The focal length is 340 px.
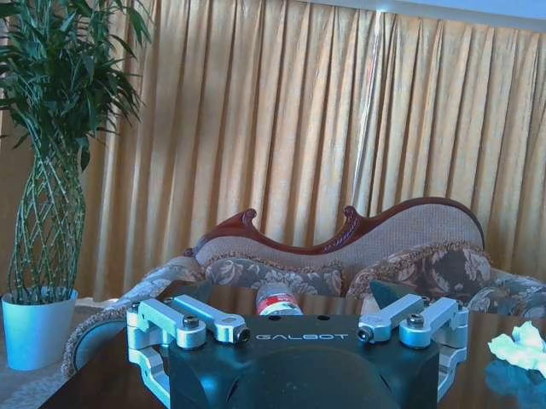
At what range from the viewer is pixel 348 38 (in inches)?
92.56

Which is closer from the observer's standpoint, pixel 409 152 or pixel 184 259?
pixel 184 259

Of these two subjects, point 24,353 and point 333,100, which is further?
point 333,100

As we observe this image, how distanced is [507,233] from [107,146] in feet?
9.755

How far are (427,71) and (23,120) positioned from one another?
2.553 meters

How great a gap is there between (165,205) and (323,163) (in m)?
1.180

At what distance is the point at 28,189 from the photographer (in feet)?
5.279

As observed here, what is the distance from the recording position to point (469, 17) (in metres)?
2.302

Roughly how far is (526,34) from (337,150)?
1643 mm

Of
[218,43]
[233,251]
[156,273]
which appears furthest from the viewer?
[218,43]

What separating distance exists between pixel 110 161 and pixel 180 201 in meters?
0.557

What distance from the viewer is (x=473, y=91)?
2.434m

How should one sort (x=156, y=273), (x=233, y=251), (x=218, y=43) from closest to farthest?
(x=156, y=273)
(x=233, y=251)
(x=218, y=43)

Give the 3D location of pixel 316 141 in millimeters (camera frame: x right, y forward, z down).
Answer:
(302, 2394, -480)

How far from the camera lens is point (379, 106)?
240.0cm

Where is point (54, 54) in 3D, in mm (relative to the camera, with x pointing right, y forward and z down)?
(-1022, 1543, -720)

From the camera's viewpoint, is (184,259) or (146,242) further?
(146,242)

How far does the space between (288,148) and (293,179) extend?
0.722 feet

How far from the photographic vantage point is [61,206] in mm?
1690

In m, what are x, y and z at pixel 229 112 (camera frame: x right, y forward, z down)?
(-0.322, 2.380, -0.683)

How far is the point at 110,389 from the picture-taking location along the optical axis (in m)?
0.346

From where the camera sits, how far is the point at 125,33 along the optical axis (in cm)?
229.7

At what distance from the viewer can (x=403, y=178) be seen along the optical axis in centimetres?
249.0
